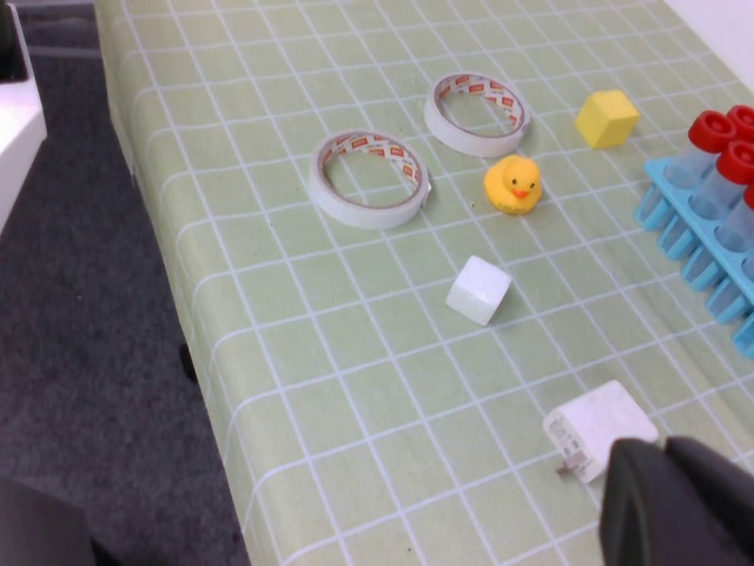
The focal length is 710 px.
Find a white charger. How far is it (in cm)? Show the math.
Location: (600, 428)
Edges: (560, 453), (637, 404)
Span in pixels = √((637 − 560)² + (453 − 404)²) = 91 px
Real span ≈ 6.1 cm
Depth = focal length × real span ÷ span in pixels = 710 × 6.1 ÷ 91 = 47.6 cm
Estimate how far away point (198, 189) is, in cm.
54.3
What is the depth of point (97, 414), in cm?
122.6
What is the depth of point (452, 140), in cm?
61.3
